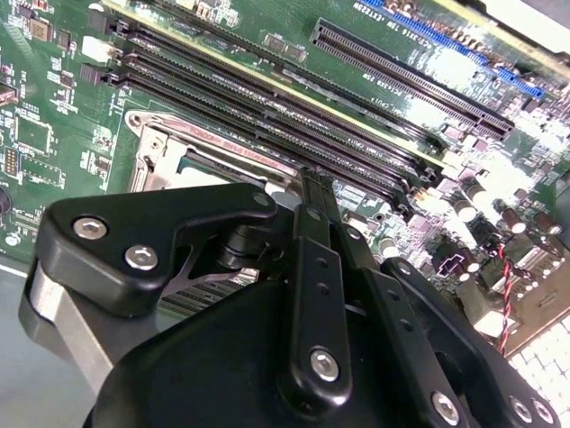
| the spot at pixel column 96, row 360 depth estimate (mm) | 67 |
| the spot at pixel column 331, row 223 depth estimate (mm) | 126 |
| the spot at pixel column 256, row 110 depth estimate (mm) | 153 |
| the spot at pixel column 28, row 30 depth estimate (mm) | 144 |
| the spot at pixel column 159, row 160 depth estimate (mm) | 165 |
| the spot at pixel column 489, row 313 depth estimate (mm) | 174 |
